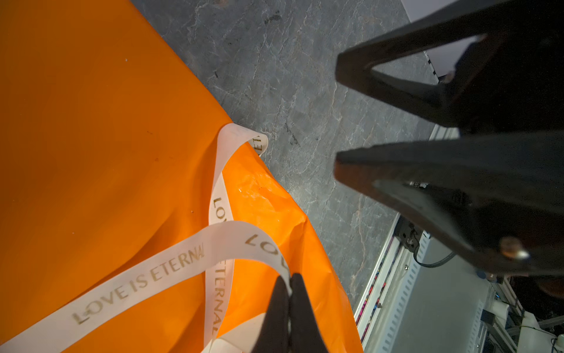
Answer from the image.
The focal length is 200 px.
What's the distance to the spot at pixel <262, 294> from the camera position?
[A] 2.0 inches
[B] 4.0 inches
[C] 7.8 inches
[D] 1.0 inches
C
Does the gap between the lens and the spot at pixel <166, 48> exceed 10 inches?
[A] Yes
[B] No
B
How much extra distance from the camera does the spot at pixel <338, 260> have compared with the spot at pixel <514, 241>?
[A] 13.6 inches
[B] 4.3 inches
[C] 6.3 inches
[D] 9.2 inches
D
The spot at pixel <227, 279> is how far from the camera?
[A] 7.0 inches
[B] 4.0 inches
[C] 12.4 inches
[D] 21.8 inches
A
